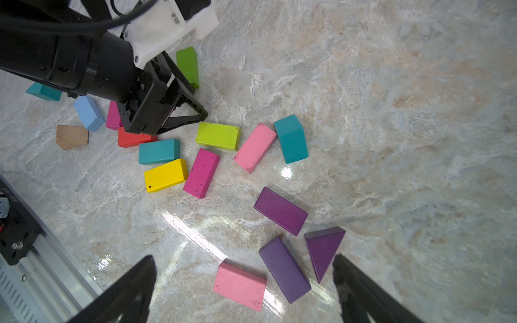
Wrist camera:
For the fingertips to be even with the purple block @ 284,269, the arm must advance 71 mm.
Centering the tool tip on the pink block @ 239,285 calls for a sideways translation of 10 mm left.
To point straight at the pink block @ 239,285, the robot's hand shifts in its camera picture down.
